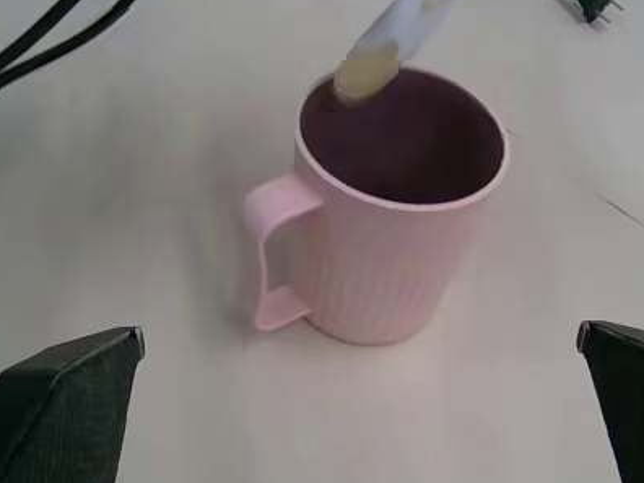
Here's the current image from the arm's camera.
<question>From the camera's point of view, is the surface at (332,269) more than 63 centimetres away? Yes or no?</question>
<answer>no</answer>
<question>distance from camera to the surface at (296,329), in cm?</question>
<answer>Roughly 31.0 centimetres from the viewpoint.</answer>
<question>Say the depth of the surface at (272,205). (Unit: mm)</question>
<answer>Around 235 millimetres.</answer>
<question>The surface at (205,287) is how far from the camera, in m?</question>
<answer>Depth: 0.321 metres.</answer>
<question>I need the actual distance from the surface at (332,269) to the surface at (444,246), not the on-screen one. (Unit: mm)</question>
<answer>I get 45 millimetres.</answer>
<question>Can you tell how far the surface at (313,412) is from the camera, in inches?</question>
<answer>Somewhere near 11.2 inches.</answer>
